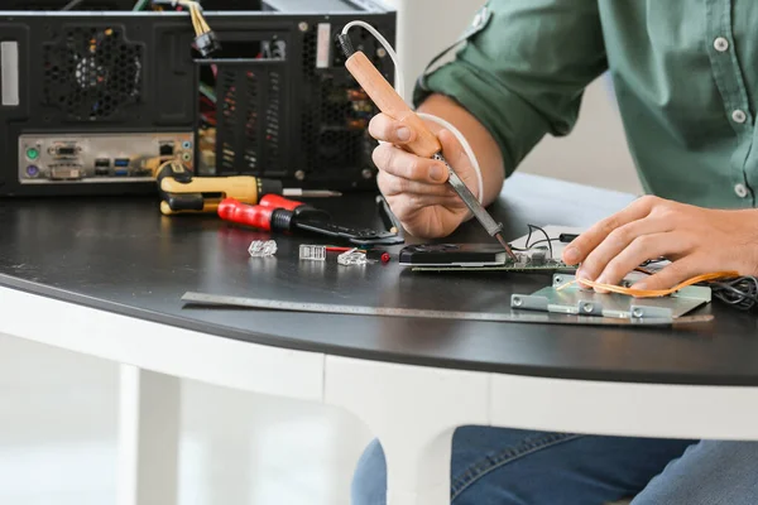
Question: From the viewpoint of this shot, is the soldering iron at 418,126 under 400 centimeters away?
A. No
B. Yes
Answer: B. Yes

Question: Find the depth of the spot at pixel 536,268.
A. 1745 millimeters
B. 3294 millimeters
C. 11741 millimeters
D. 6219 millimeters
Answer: A. 1745 millimeters

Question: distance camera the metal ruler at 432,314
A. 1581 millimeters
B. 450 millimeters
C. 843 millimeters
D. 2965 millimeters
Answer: A. 1581 millimeters

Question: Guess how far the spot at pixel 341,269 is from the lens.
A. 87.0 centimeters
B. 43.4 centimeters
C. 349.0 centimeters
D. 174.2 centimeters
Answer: D. 174.2 centimeters

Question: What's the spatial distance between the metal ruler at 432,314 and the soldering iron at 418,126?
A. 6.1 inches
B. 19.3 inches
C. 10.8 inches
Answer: C. 10.8 inches

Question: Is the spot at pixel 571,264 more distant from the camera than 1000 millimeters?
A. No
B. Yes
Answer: B. Yes

